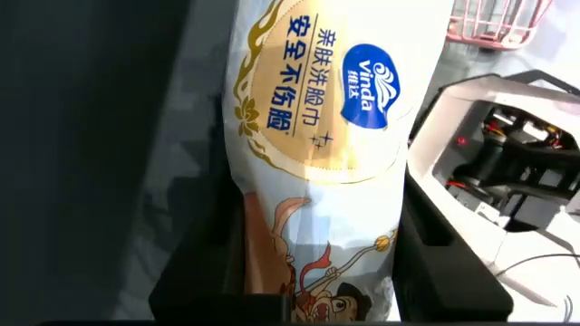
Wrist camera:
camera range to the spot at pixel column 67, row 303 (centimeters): 23
